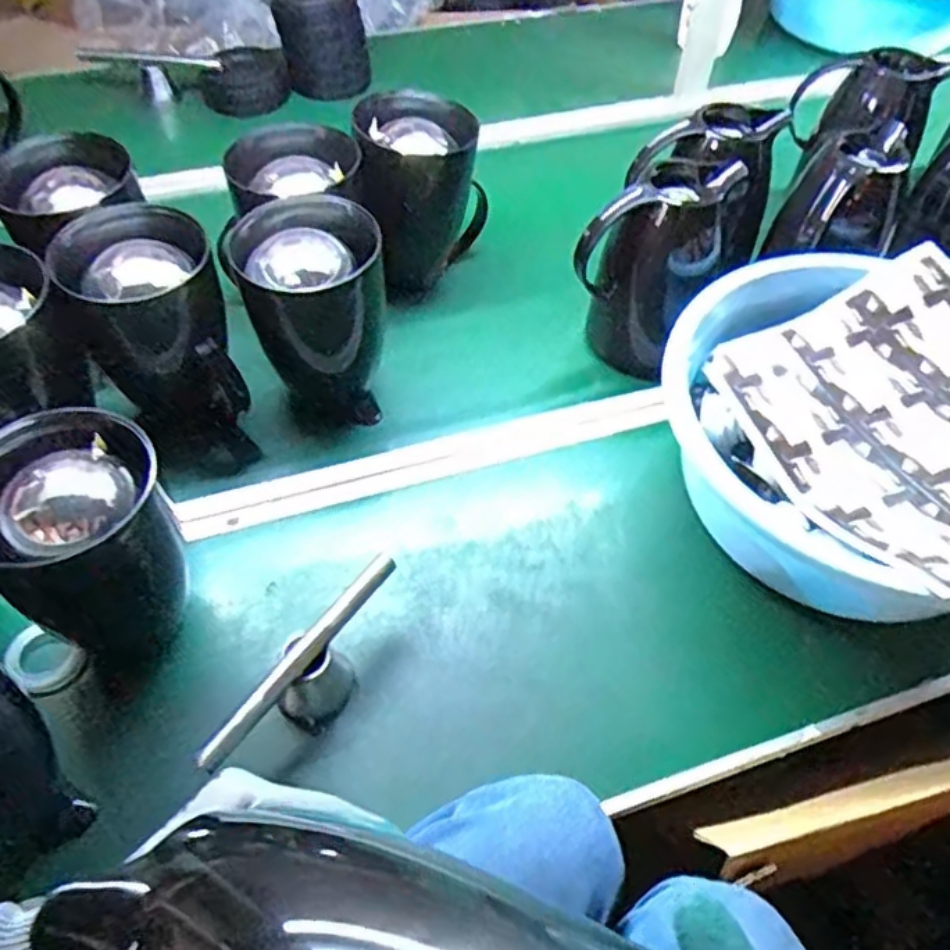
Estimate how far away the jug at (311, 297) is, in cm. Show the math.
Edges: (307, 194), (309, 416)
True span ≈ 20.4 cm
Span in pixels = √((309 − 307)² + (416 − 194)²) = 222 px
Focal length ≈ 790 px
Depth = focal length × true span ÷ span in pixels = 790 × 20.4 ÷ 222 = 72.6 cm
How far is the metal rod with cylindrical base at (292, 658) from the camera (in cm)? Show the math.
Edges: (389, 557), (200, 769)
True span ≈ 21.2 cm
Span in pixels = √((389 − 200)² + (769 − 557)²) = 284 px
Depth = focal length × true span ÷ span in pixels = 790 × 21.2 ÷ 284 = 59.0 cm
